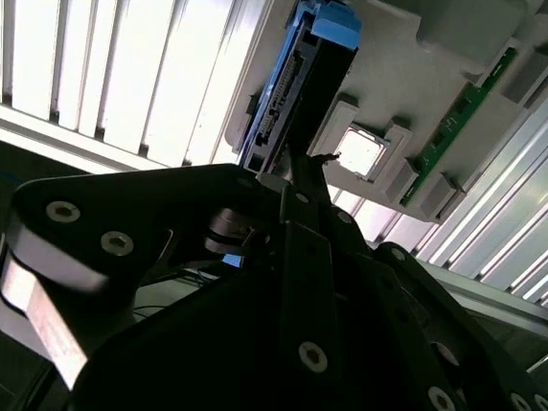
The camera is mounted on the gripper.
| depth reading for the point at 82,54 | 29 cm |
| which nearer the point at 169,152 vs the point at 226,218 | the point at 226,218 |
| estimated depth of the point at 273,35 | 27 cm |
| the point at 188,28-the point at 103,159 closer to camera | the point at 188,28 |
| measured depth of the point at 419,151 | 31 cm |
| range the point at 103,159 to the point at 273,35 | 19 cm |
